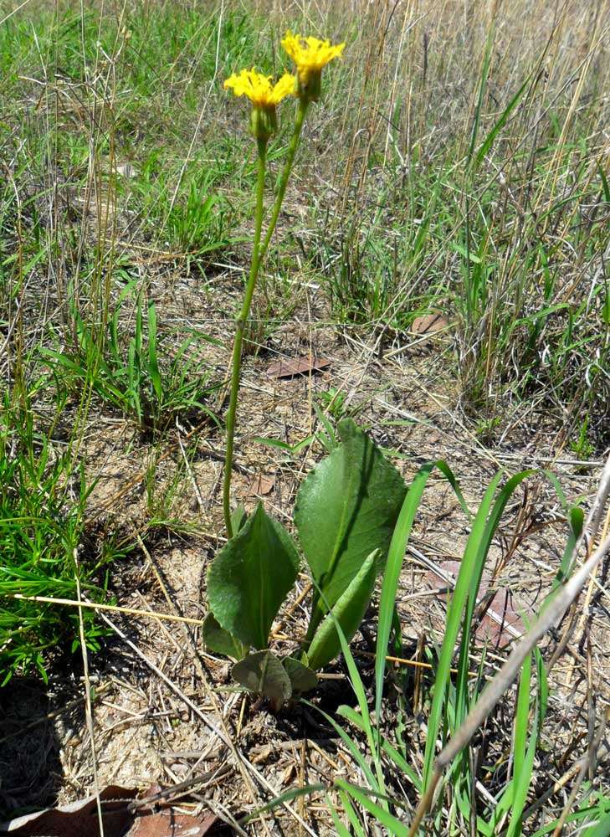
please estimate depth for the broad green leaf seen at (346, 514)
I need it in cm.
approx. 45.7 cm
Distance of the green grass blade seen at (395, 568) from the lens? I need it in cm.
approx. 40.9 cm
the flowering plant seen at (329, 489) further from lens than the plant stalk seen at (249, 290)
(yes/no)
yes
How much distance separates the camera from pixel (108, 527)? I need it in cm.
approx. 53.3 cm
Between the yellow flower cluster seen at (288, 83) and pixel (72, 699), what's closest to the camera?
the yellow flower cluster seen at (288, 83)
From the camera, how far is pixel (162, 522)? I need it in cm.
approx. 53.2 cm
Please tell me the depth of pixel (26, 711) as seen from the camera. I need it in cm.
approx. 46.4 cm
